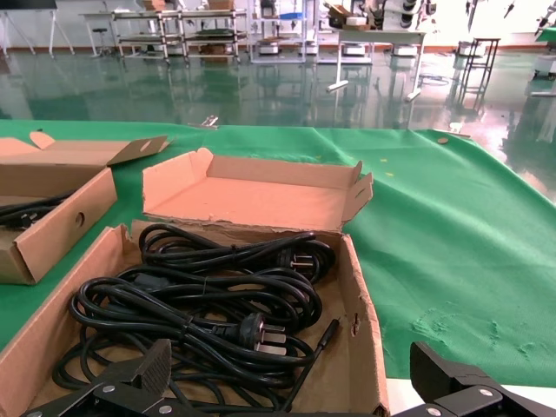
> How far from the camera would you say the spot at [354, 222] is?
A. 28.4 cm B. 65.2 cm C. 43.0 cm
C. 43.0 cm
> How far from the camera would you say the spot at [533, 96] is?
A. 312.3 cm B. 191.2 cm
A. 312.3 cm
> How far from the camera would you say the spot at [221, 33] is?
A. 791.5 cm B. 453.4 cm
B. 453.4 cm
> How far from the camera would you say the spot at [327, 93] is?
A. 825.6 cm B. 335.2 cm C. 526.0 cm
B. 335.2 cm
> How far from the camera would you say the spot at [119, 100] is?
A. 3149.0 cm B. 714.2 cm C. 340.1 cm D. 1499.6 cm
C. 340.1 cm
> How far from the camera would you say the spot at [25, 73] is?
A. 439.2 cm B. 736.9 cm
A. 439.2 cm
